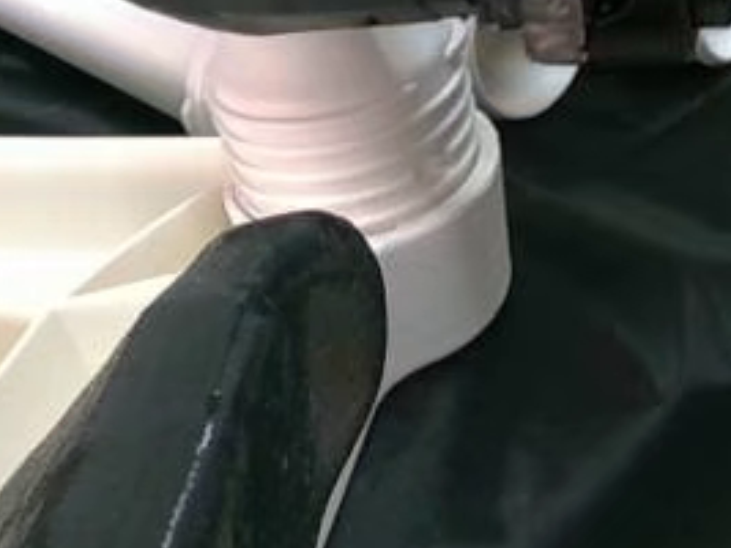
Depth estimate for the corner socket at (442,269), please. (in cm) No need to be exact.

about 21cm

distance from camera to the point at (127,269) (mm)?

about 211mm

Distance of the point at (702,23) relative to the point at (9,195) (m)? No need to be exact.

about 0.15m

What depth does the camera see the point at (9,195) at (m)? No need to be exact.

about 0.25m

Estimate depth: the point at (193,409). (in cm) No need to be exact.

about 7cm

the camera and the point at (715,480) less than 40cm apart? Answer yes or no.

yes

